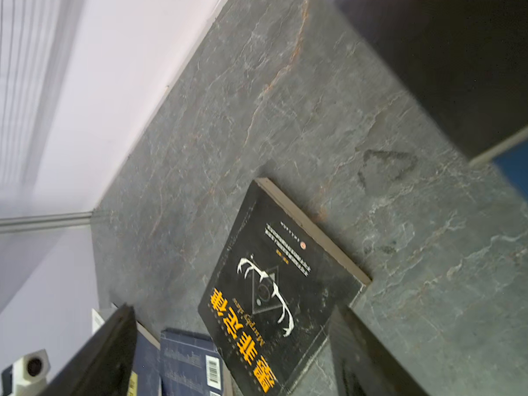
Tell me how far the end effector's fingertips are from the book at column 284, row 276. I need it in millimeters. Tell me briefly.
Estimated at 228 mm.
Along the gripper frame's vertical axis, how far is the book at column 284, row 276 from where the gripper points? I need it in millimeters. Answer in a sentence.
Move 155 mm down.
